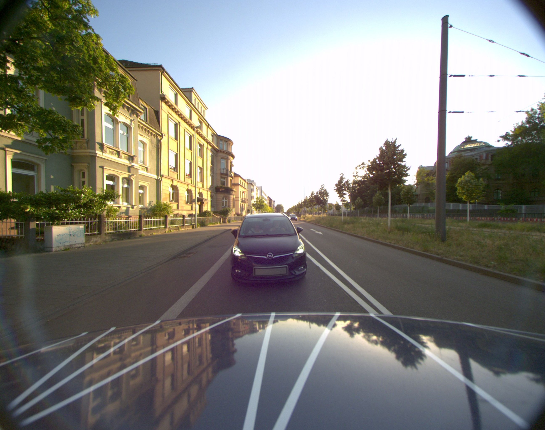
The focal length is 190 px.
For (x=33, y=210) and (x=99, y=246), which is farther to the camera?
(x=99, y=246)

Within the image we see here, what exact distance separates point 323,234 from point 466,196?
1891cm

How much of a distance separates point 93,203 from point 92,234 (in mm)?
3085

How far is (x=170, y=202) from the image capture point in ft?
71.7

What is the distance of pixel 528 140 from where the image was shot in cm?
4267

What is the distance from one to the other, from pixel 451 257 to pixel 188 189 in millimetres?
26023

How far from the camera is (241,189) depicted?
185 feet

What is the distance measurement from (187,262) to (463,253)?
967cm

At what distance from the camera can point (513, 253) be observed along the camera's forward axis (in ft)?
19.5

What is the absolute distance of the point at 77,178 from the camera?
11387mm

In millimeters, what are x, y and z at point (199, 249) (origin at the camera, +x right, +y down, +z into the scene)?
(-3825, 1662, 9896)

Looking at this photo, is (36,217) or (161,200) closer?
(36,217)

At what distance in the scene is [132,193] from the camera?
14.3m

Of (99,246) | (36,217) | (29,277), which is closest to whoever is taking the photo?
(29,277)

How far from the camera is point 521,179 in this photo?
55.1m

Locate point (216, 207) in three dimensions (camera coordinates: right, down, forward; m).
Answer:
(-10.59, -1.82, 35.78)

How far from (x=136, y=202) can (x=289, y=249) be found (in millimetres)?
15204

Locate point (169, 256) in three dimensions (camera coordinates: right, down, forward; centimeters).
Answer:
(-418, 159, 771)

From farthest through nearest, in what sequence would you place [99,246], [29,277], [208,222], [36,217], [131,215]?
[208,222]
[131,215]
[99,246]
[36,217]
[29,277]

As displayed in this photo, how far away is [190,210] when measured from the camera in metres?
26.2

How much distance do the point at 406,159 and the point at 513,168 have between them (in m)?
58.6

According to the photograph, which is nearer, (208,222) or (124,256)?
(124,256)

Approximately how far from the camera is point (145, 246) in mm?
9562
